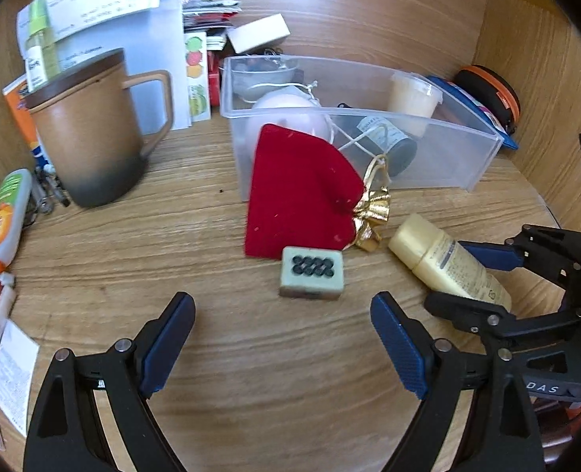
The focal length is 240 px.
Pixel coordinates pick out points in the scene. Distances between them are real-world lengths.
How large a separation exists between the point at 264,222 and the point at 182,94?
18.7 cm

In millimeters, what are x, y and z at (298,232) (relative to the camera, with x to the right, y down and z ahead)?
(4, -2, 139)

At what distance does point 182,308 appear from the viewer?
0.096 metres

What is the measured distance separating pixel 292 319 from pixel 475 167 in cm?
22.8

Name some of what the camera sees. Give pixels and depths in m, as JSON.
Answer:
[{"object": "red pouch", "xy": [299, 191], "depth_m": 0.134}]

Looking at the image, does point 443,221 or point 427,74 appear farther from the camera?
point 427,74

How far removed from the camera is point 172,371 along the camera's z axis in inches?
3.92

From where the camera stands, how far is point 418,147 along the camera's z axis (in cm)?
16.0

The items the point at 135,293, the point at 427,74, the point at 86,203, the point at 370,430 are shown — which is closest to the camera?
the point at 370,430

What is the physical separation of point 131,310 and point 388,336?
0.445 feet

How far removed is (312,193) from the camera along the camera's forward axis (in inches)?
5.30

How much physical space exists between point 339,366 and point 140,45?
1.005ft

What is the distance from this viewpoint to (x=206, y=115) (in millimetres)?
243

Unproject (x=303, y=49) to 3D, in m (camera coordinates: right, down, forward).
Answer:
(0.022, -0.284, 0.293)

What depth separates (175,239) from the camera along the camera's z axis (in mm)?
148

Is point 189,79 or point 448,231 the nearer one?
point 448,231

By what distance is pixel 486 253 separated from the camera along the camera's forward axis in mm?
131

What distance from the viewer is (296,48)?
0.951 ft
